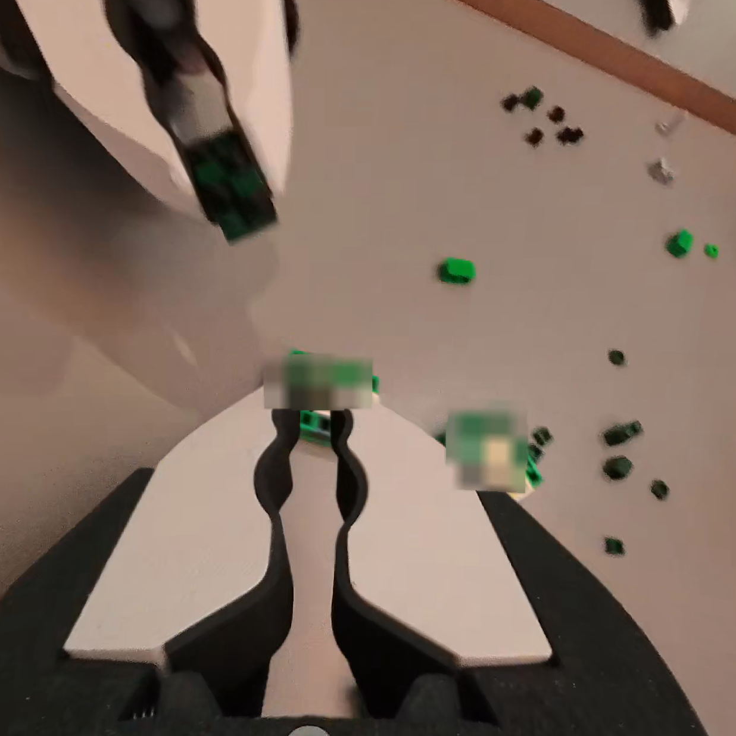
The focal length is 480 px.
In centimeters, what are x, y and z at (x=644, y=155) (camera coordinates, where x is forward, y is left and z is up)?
(38.9, -19.1, 14.5)

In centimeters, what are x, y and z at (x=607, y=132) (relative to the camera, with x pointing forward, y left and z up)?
(38.0, -16.1, 15.9)

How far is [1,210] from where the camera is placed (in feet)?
0.612

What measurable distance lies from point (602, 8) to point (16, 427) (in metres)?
0.463

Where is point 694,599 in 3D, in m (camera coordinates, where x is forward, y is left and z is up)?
(0.255, -0.165, -0.121)

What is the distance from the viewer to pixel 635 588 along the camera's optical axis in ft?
0.796

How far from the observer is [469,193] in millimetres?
302

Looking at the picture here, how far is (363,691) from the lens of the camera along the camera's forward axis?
0.168 m

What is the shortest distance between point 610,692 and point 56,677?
6.9 cm

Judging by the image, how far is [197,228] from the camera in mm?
220

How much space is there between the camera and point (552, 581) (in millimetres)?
73

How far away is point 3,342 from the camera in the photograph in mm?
168

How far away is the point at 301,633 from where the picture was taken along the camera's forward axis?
17.1cm

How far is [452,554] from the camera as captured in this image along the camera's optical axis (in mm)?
76
